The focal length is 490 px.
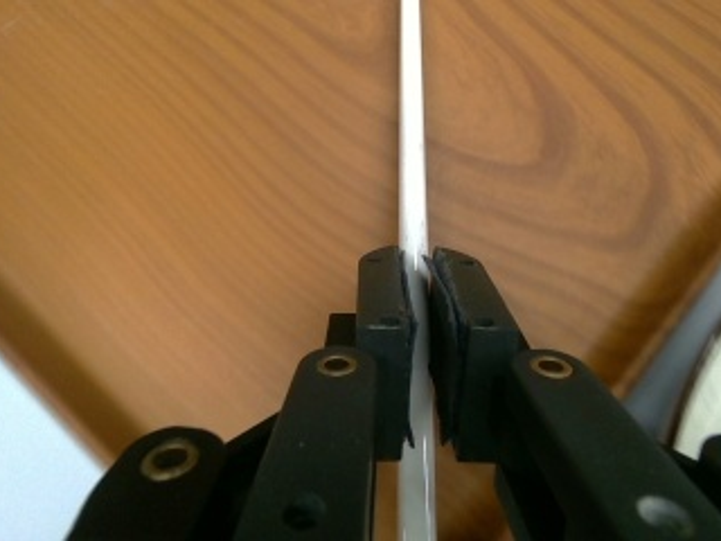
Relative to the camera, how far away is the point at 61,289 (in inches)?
4.78

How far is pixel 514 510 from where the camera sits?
2.76 inches

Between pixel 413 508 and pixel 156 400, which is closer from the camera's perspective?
pixel 413 508

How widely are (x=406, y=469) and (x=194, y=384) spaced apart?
0.06 meters

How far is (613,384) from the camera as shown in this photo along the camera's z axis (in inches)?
4.21

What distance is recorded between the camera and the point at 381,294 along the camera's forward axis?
83 mm

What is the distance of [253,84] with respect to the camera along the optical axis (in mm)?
134

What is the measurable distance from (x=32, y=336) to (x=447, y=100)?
4.68 inches

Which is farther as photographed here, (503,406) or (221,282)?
(221,282)

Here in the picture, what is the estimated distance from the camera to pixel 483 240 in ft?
0.41

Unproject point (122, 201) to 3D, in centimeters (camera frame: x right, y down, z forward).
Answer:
(-6.1, -1.8, 12.7)

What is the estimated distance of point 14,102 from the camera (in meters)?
0.13

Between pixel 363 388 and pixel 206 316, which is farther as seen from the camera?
pixel 206 316

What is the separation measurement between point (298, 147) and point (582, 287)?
81 millimetres

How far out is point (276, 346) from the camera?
11.8 centimetres

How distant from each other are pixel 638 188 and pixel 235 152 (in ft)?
0.35

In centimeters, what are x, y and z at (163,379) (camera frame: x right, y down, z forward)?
(-4.6, 2.6, 11.6)

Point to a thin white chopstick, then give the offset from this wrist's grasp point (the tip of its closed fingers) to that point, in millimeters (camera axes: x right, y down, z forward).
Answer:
[411, 125], offset (2, -45, 16)
